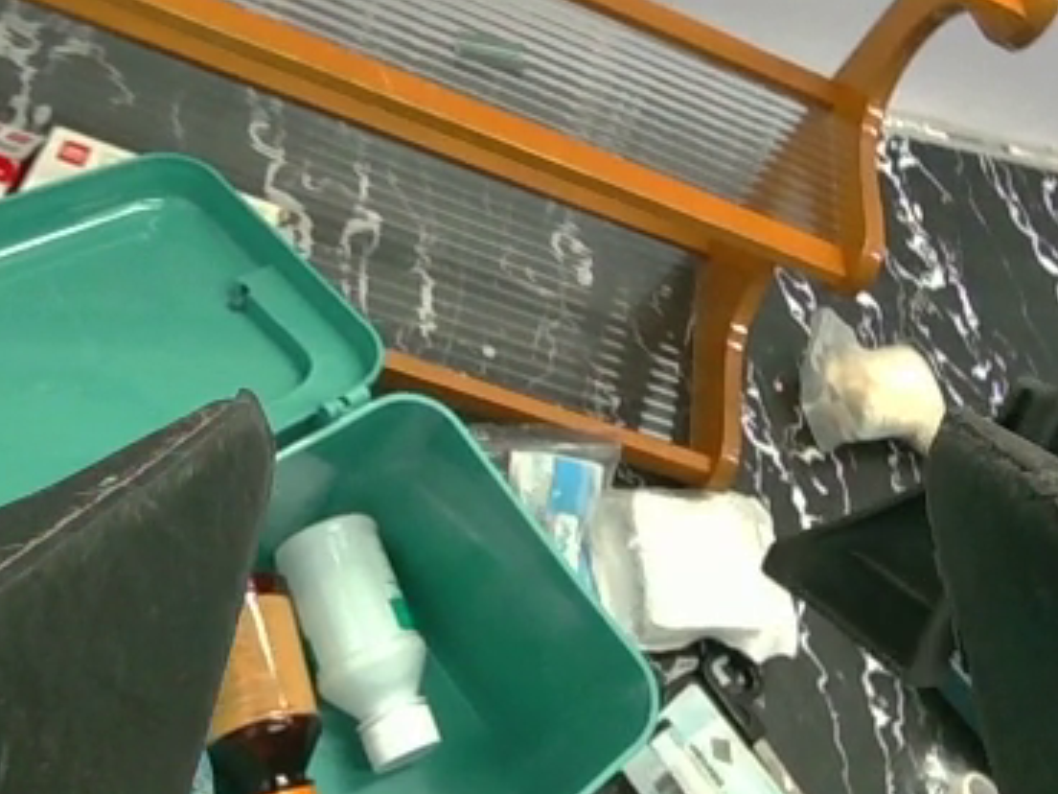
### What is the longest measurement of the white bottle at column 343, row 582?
around 10.0 cm

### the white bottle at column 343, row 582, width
around 4.0 cm

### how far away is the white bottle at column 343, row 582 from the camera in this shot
around 45.8 cm

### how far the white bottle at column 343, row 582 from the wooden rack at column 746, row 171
around 27.1 cm

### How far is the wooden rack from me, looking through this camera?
around 56.2 cm

